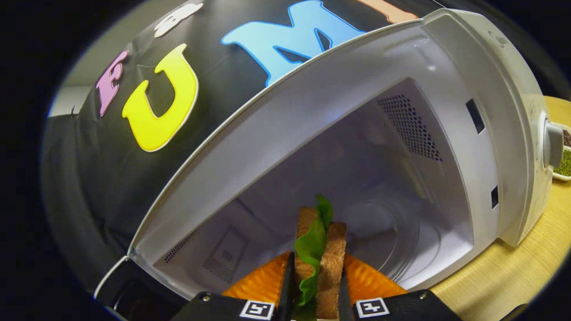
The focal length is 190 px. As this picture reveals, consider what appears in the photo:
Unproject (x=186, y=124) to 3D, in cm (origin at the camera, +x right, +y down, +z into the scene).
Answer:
(-24.8, -10.5, 40.5)

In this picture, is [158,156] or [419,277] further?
[158,156]

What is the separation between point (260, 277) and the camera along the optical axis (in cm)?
9.1

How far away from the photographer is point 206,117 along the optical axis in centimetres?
40.1

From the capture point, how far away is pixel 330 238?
116 mm

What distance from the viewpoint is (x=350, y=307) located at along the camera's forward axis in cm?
5.3

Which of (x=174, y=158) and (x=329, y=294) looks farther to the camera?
(x=174, y=158)

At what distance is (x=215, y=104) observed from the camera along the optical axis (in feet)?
1.305

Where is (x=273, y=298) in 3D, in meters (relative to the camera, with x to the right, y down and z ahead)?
(-0.009, 0.078, 0.068)

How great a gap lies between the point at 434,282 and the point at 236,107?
18.56 inches

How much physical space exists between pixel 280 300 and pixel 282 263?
45 millimetres

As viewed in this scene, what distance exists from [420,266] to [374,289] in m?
0.093

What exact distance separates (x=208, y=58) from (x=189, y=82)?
0.091 meters

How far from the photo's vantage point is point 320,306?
7.9 centimetres

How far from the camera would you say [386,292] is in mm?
60

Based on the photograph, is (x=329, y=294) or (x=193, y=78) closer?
(x=329, y=294)

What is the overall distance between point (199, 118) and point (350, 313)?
1.529 ft

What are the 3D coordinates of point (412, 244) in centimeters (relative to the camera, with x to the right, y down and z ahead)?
(12.7, 9.6, 13.6)

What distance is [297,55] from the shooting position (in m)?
0.377

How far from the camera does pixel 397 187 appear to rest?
208mm

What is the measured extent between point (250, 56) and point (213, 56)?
0.349 feet
